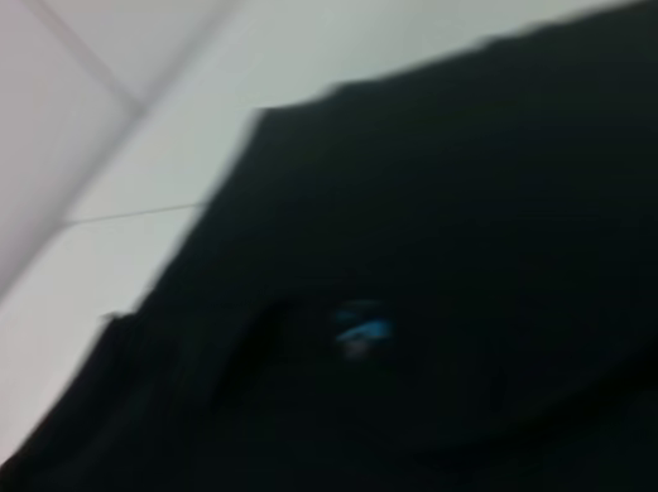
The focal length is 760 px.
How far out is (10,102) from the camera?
93.0cm

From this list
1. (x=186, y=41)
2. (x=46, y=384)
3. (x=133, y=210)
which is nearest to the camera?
(x=46, y=384)

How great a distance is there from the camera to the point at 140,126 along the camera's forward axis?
3.100ft

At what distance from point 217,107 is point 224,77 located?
6.4cm

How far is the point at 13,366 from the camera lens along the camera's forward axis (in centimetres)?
71.7

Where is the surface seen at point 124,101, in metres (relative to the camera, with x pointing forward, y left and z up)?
(1.028, 0.270, 0.191)

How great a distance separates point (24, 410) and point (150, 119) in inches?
16.34

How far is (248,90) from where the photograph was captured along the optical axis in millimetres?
805

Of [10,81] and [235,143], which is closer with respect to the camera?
[235,143]

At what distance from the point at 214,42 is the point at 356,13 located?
294mm

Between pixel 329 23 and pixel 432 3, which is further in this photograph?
pixel 329 23

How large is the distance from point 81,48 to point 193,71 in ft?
0.491

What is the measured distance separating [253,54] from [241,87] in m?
0.067

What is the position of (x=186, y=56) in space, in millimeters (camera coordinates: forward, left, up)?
(1030, 190, 253)

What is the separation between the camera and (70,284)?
0.759 m

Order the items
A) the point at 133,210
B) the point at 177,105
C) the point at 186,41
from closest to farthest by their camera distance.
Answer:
the point at 133,210 → the point at 177,105 → the point at 186,41

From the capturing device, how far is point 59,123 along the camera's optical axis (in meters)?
0.971

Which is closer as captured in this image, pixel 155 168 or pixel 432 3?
pixel 432 3

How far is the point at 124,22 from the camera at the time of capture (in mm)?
1025

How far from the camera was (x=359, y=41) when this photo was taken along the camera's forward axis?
709 mm

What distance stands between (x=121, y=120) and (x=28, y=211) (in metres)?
0.171

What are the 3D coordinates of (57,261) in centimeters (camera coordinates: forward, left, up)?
(81.6, 28.2, -1.6)

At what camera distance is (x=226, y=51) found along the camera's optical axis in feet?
3.059
